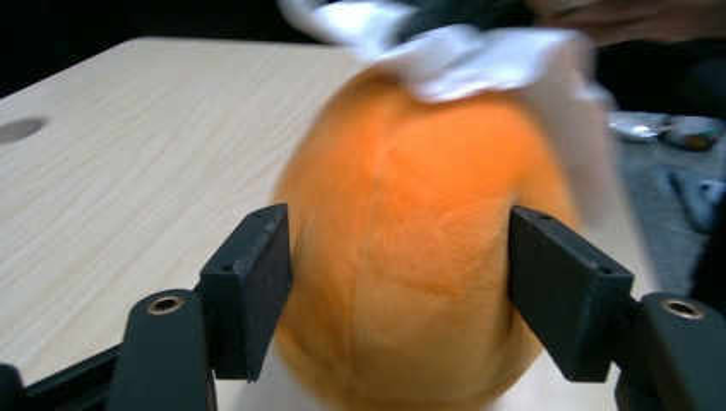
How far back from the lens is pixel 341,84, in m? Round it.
0.38
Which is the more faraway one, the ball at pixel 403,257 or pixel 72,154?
pixel 72,154
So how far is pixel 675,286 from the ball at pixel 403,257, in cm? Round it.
117
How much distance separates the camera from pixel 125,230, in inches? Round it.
9
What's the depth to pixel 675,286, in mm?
947
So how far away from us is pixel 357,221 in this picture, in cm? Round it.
11
